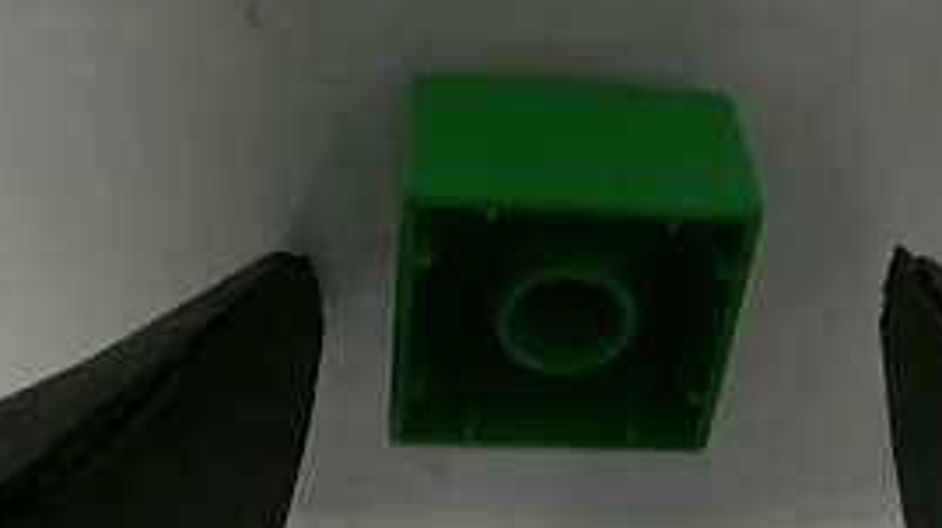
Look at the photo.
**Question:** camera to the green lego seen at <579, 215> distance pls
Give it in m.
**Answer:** 0.128 meters

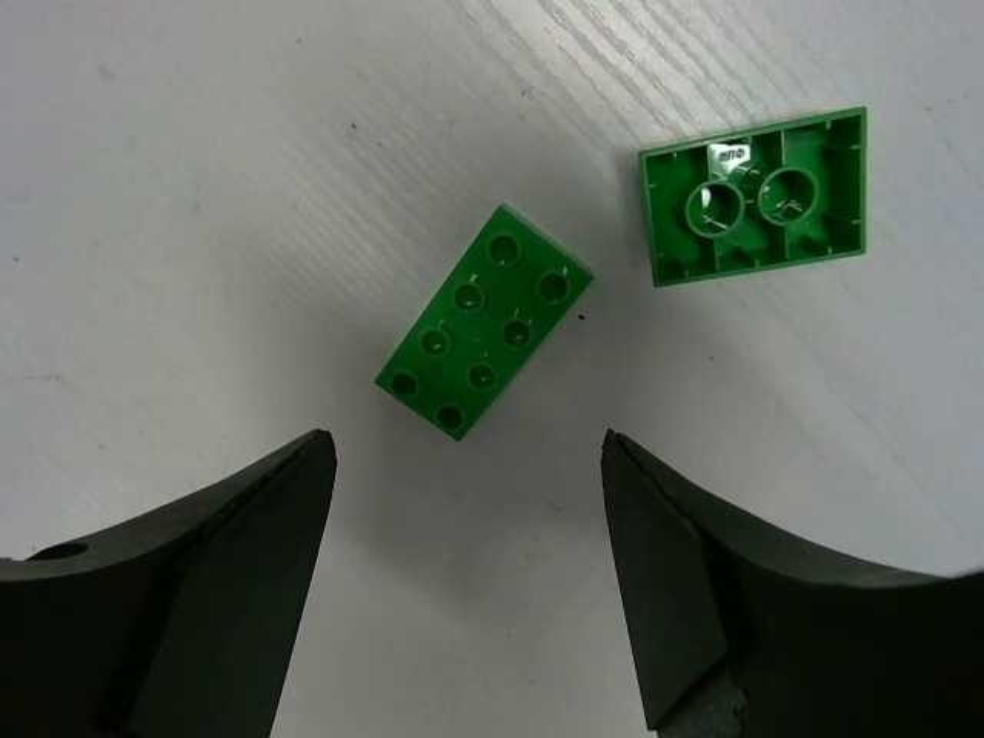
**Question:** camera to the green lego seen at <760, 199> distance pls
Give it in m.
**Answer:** 0.134 meters

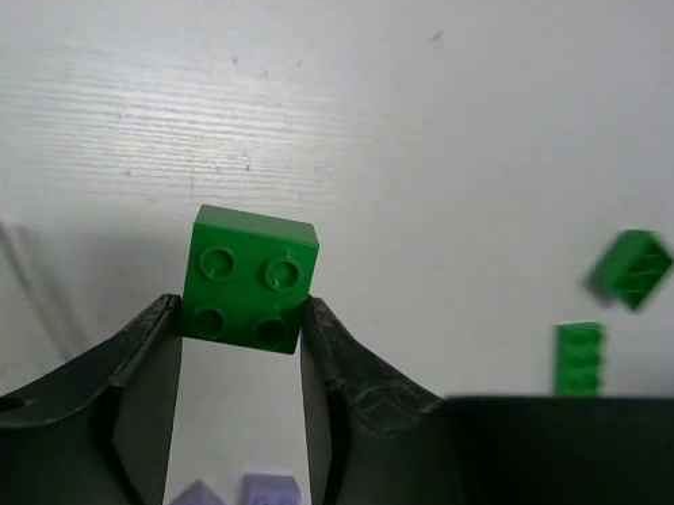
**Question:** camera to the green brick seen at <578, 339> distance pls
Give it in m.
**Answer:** 0.359 meters

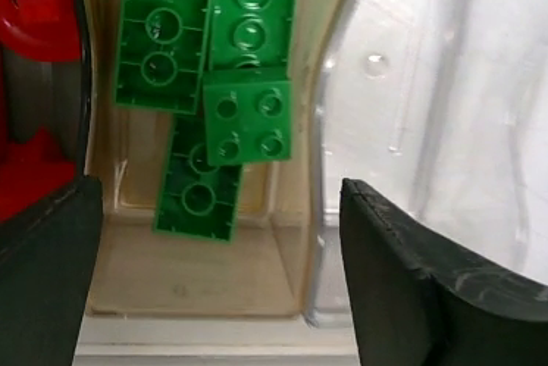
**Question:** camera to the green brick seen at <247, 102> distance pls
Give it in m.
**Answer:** 0.207 meters

